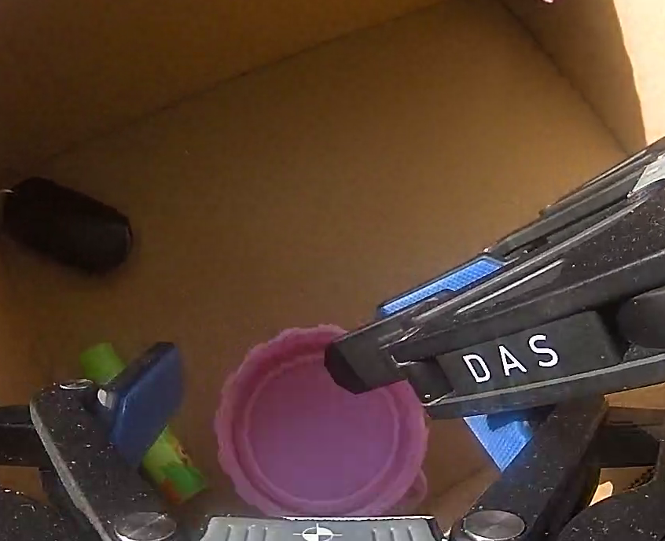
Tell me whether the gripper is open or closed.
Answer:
The gripper is open.
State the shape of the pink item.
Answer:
It is round with a scalloped edge.
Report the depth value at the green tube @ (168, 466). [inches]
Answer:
7.3
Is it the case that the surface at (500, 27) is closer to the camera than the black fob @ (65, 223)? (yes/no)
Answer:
No
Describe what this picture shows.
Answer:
A robot gripper reaches into a cardboard box that holds a pink scalloped cup-like item, a green tube and a black rounded object, while a black clamp-like tool marked "DAS" extends in from the right.
